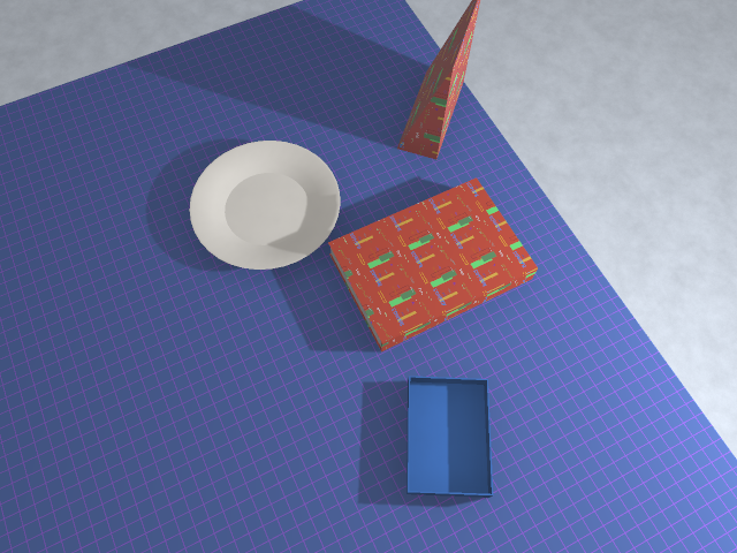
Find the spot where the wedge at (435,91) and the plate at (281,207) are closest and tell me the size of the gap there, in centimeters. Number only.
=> 10
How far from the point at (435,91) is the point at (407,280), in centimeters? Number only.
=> 23
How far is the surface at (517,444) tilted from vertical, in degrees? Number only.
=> 90
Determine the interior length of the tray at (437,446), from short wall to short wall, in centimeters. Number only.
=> 12
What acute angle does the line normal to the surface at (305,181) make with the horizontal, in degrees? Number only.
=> 69
